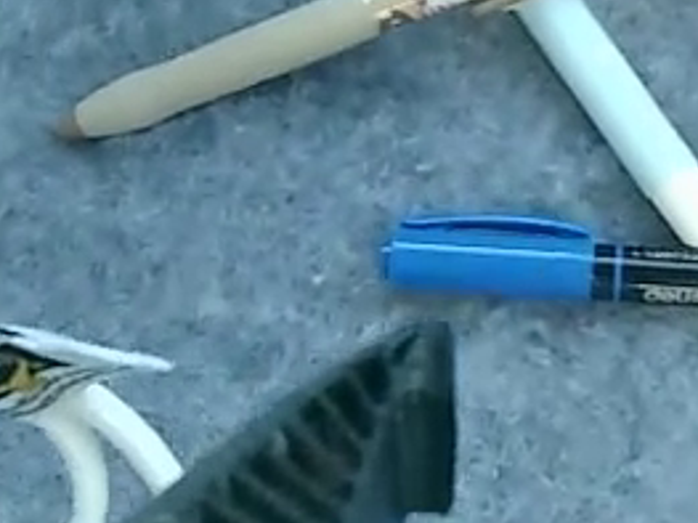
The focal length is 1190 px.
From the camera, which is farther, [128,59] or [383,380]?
[128,59]

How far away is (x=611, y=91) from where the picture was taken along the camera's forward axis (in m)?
0.228

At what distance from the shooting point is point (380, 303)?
0.238m

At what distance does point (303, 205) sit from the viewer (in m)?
0.243

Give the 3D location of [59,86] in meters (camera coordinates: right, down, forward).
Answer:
(-0.058, -0.036, 0.254)

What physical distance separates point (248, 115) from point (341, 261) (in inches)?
1.42

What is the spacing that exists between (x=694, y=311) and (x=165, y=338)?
0.336 feet

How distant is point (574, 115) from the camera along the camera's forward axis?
23.7cm

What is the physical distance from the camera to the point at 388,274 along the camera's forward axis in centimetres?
22.8

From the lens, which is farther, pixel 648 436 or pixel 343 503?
pixel 648 436

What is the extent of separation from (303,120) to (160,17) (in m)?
0.038

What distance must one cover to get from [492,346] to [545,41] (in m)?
0.061

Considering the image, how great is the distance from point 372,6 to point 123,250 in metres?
0.069

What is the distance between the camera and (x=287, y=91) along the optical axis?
0.247 m

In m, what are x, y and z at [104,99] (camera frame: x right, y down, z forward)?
(-0.048, -0.032, 0.247)

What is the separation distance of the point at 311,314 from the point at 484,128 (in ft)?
0.164

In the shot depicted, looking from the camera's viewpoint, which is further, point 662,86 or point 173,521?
point 662,86

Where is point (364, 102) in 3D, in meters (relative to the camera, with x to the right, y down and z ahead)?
(0.003, -0.032, 0.244)

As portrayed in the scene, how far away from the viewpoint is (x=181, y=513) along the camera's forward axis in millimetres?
102

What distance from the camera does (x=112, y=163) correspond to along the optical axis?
25.0cm

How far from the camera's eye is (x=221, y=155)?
0.811 feet
